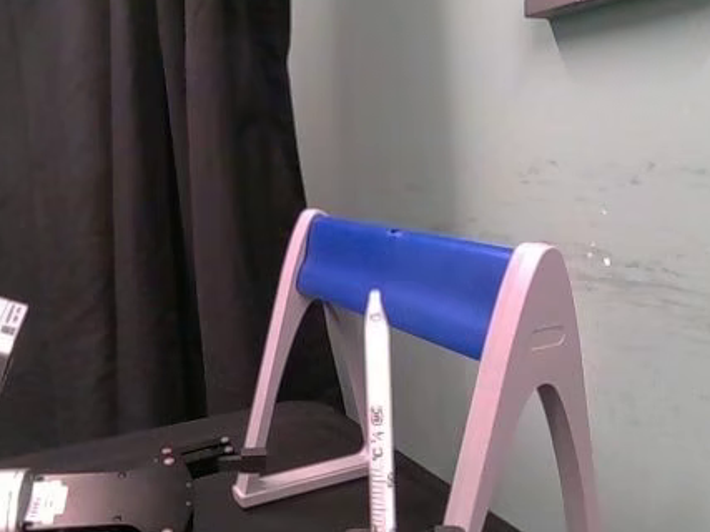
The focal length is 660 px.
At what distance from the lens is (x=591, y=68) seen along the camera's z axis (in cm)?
77.5

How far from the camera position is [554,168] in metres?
0.84

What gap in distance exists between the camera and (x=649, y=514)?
2.443ft

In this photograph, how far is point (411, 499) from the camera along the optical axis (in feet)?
2.00

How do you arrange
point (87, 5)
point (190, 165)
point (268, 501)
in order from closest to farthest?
point (268, 501) < point (190, 165) < point (87, 5)

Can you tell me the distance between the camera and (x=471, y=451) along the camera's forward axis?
1.194ft

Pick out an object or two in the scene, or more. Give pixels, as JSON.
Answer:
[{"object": "thermometer", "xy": [376, 409]}]

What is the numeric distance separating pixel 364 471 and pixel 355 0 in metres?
0.88

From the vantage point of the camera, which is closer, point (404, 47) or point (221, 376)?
point (221, 376)

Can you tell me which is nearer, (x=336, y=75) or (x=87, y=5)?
(x=87, y=5)

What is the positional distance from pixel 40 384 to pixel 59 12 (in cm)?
63.7

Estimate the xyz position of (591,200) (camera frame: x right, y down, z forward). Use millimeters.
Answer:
(284, -78, 790)

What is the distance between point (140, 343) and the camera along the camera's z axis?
42.50 inches

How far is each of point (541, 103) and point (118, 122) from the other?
2.093 feet

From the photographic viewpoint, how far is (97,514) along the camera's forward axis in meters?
0.38

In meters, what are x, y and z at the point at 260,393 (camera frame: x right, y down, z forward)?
(-0.087, 0.118, 0.598)

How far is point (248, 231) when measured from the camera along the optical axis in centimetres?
101.3

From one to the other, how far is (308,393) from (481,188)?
1.631ft
